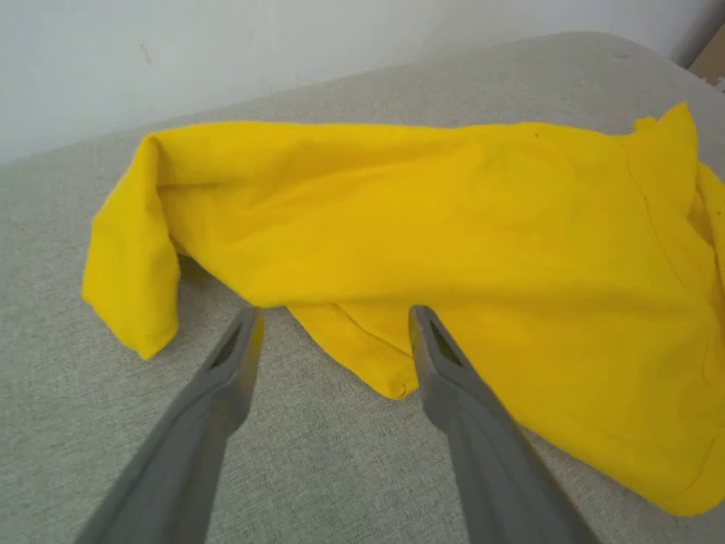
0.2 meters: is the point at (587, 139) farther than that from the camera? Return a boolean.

true

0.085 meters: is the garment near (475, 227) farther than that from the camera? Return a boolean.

true

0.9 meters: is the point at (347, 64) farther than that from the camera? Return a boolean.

false

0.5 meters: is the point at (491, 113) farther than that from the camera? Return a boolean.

false

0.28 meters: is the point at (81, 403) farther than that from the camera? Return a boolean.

false

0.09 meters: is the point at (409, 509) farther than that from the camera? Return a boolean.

true

